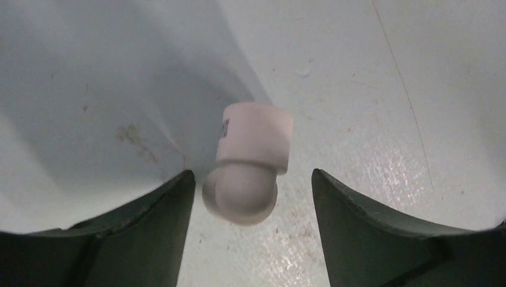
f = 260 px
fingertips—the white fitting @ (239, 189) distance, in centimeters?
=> 3.1
